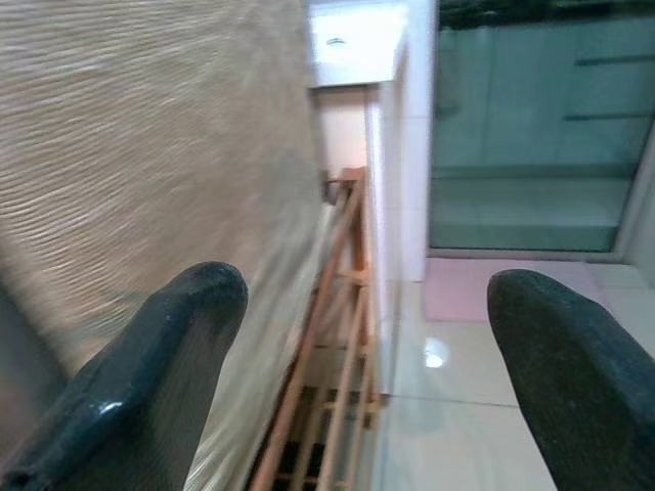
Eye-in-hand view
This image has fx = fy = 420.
> Depth reading at the surface at (496, 282)? Measure in inches. Number only.
3.9
> Taking depth into account, what's the distance between the surface at (496, 282) and the surface at (337, 187)? Measure in inches. Number only.
20.5
> The surface at (290, 376) further away than the surface at (123, 313)? Return a boolean.
True
> What's nearer the camera in this picture, the surface at (133, 199) or the surface at (294, 251)?
surface at (133, 199)
